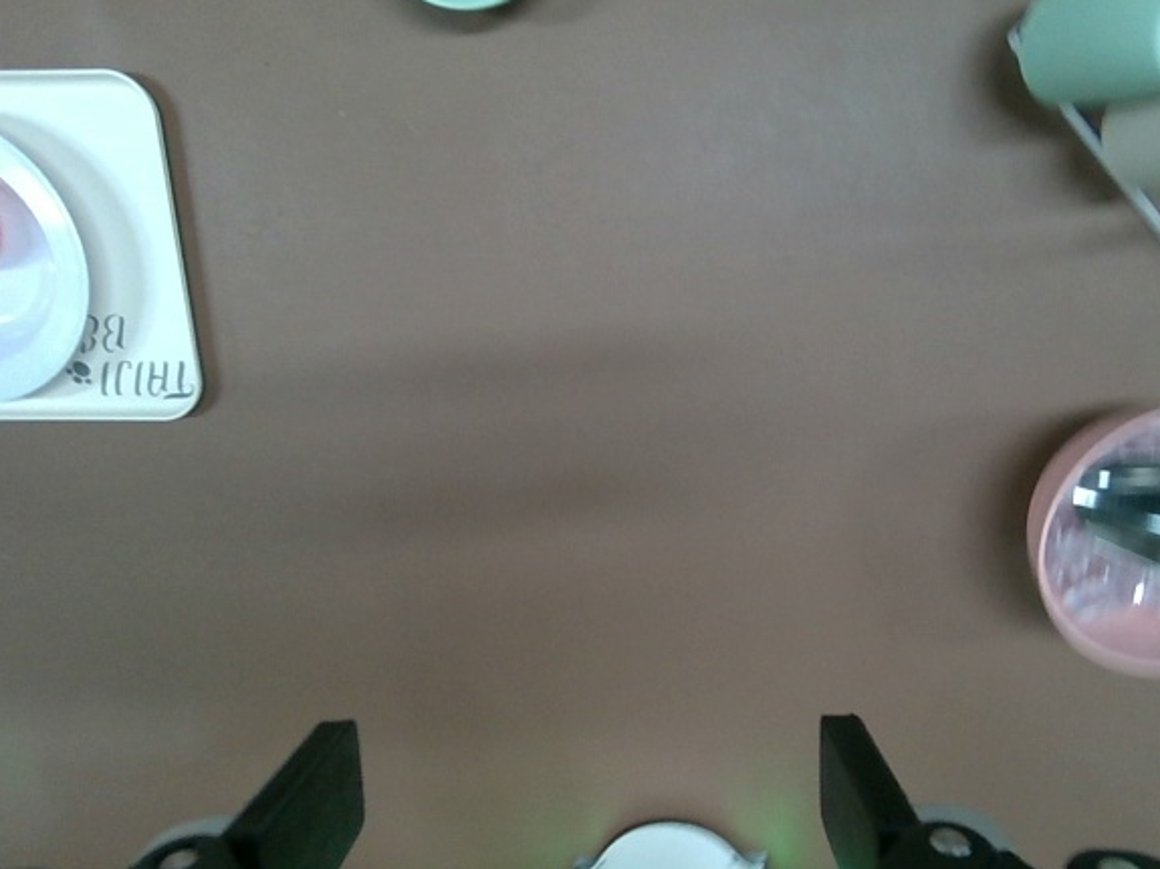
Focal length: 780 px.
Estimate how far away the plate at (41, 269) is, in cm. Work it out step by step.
Actual size ≈ 17.0 cm
Opposite edges: (41, 172), (41, 386)
Size in the image = 386 - 172 = 214 px
Depth = focal length * actual size / size in the image = 780 * 17.0 / 214 = 62.0 cm
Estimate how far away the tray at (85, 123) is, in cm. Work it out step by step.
Actual size ≈ 27.1 cm
Opposite edges: (97, 71), (97, 420)
Size in the image = 420 - 71 = 349 px
Depth = focal length * actual size / size in the image = 780 * 27.1 / 349 = 60.6 cm
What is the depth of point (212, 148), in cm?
58.8
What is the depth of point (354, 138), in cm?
58.1
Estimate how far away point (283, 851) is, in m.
0.116
